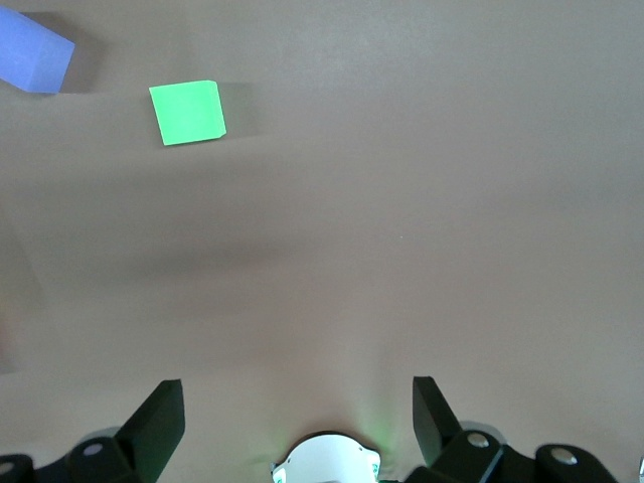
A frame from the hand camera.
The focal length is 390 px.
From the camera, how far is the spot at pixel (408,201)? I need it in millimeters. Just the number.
534
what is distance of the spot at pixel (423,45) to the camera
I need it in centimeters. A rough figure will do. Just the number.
47
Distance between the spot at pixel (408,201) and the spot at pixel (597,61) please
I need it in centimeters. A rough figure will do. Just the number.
30
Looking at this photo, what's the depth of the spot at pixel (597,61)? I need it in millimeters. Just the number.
496
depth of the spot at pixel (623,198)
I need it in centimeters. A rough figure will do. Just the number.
57
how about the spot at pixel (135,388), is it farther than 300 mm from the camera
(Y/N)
Y
